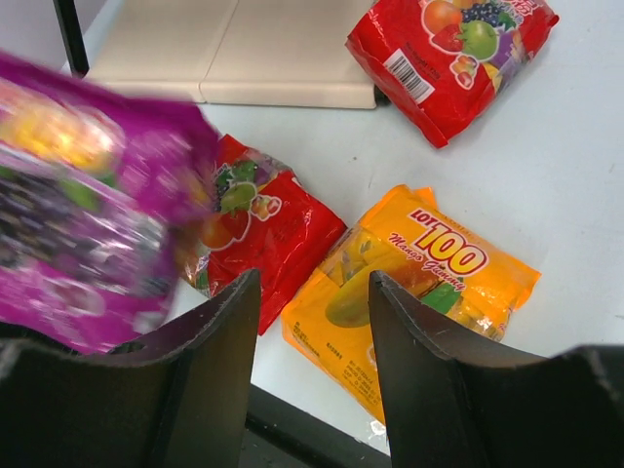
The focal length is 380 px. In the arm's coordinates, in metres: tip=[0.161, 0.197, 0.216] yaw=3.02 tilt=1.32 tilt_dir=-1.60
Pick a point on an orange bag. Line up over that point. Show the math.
Orange bag: pixel (429, 283)
Going straight down, the gripper lands at: (395, 347)
Error right in the image ≈ 0.037 m
Error up in the image ≈ 0.035 m
Image right, in the arm's axes = (cos(yaw), sin(yaw)) = (cos(3.02), sin(3.02)) = (-0.993, 0.121)
Image up, in the arm's axes = (-sin(yaw), cos(yaw)) = (-0.121, -0.993)
Move = error right × image right + error up × image up = 0.037 × (-0.993, 0.121) + 0.035 × (-0.121, -0.993) = (-0.041, -0.030) m
Target = tip + move = (0.161, 0.197) + (-0.041, -0.030) = (0.120, 0.167) m
Length of the move = √((-0.041)² + (-0.030)²) = 0.051 m
Lined up before the move (within 0.02 m)? 0.051 ≥ 0.02, so no
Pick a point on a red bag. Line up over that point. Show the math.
Red bag: pixel (268, 229)
Going straight down, the gripper lands at: (395, 347)
Error right in the image ≈ -0.097 m
Error up in the image ≈ 0.100 m
Image right, in the arm's axes = (cos(yaw), sin(yaw)) = (cos(3.02), sin(3.02)) = (-0.993, 0.121)
Image up, in the arm's axes = (-sin(yaw), cos(yaw)) = (-0.121, -0.993)
Move = error right × image right + error up × image up = -0.097 × (-0.993, 0.121) + 0.100 × (-0.121, -0.993) = (0.084, -0.111) m
Target = tip + move = (0.161, 0.197) + (0.084, -0.111) = (0.245, 0.086) m
Length of the move = √(0.084² + (-0.111)²) = 0.139 m
Lined up before the move (within 0.02 m)? 0.139 ≥ 0.02, so no
